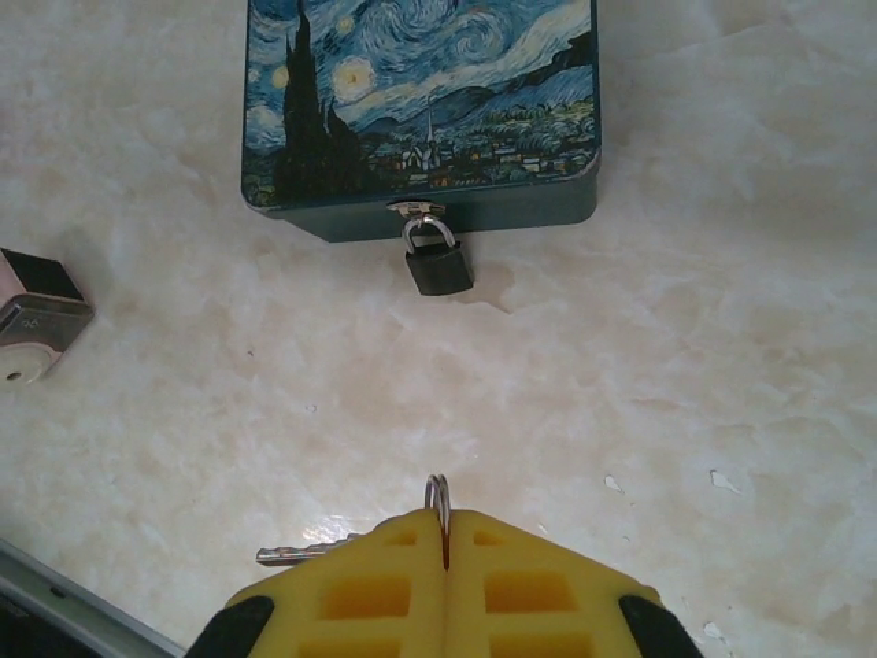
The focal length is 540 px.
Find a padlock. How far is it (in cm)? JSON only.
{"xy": [440, 267], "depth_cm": 29.0}
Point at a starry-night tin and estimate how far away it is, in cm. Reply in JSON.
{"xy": [455, 103], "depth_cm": 24.1}
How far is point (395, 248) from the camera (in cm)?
32.6
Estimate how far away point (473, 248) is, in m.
0.312
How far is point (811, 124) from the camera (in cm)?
26.7
